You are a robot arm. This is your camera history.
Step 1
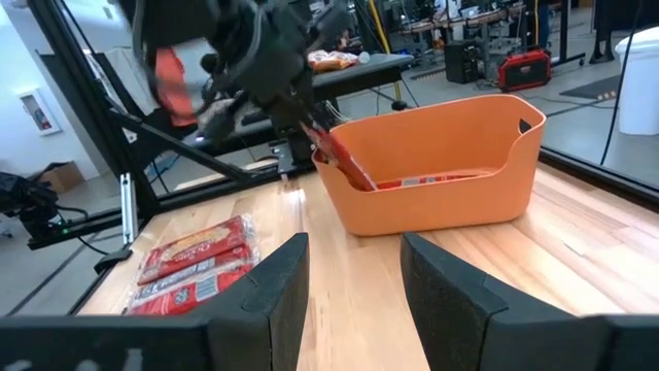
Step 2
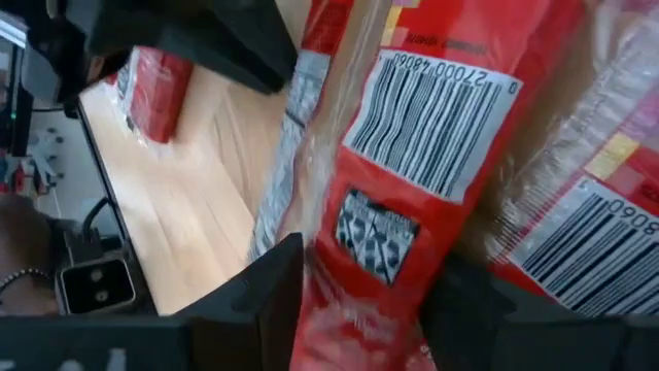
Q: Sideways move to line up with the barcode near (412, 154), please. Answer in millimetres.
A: Approximately 11 mm to the right.
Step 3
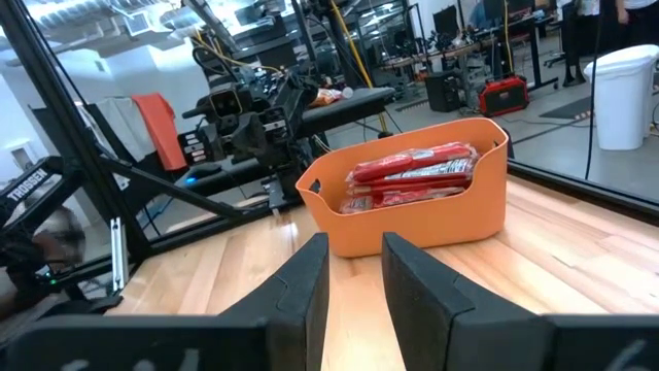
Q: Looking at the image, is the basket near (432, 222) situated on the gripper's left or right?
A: Right, as far as I can tell.
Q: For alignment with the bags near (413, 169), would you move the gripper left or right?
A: Right, that's it.
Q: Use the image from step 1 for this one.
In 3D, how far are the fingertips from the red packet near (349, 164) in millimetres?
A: roughly 307 mm
